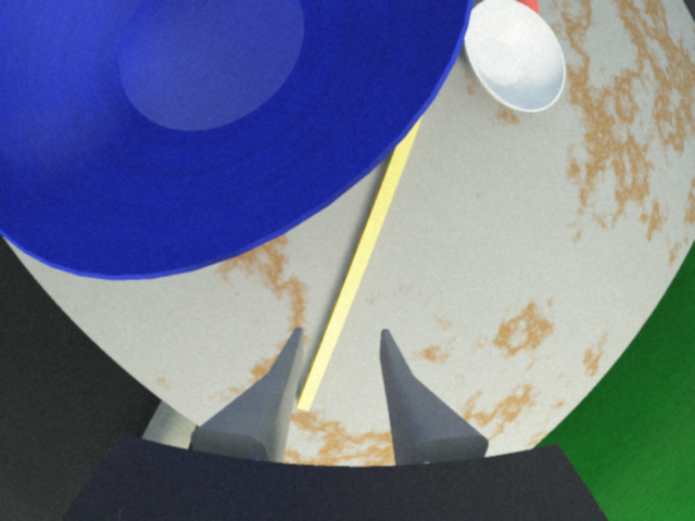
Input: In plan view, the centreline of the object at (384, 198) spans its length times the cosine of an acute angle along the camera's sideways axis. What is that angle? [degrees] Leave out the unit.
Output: 70
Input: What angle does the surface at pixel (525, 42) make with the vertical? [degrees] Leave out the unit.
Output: 50
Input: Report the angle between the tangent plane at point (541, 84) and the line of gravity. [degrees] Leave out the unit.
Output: 44
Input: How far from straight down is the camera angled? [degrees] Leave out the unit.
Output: 16
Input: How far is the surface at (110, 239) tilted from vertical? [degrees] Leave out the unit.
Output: 21
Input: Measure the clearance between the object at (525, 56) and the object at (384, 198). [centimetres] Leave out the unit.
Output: 4
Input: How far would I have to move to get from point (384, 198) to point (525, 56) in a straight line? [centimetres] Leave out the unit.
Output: 15
